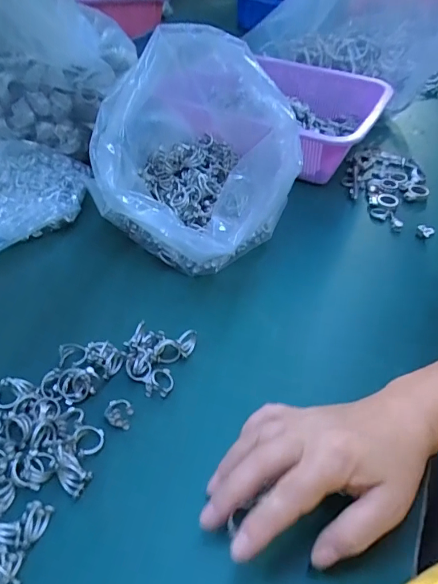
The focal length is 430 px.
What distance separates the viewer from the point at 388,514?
0.253 meters

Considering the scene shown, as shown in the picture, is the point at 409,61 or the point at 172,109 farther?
the point at 409,61

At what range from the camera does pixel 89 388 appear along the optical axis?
349 millimetres

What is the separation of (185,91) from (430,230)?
32.1 centimetres

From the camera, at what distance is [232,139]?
0.520 meters

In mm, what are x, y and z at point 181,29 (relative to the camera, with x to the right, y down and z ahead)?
(-35, -245, 404)

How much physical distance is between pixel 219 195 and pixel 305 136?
126 millimetres

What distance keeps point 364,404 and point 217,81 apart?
13.63 inches

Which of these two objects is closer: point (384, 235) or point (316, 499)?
point (316, 499)

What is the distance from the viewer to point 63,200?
49.4 cm

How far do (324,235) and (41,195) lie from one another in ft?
1.095

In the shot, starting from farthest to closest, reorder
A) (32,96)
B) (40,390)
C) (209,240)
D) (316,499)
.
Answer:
(32,96)
(209,240)
(40,390)
(316,499)

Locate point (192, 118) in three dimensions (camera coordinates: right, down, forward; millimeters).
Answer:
(-32, -209, 521)

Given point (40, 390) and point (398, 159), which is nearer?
point (40, 390)

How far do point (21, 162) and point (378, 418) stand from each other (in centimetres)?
47.5

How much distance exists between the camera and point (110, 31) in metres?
0.547

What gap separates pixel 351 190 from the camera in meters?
0.555

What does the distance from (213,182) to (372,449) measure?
12.90 inches

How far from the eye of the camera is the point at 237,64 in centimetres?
42.1

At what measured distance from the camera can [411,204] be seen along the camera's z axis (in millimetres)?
538

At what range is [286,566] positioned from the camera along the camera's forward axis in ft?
0.896

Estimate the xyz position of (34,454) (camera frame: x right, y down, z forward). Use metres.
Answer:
(-0.131, 0.115, 0.307)

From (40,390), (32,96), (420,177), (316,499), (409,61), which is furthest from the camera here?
(409,61)
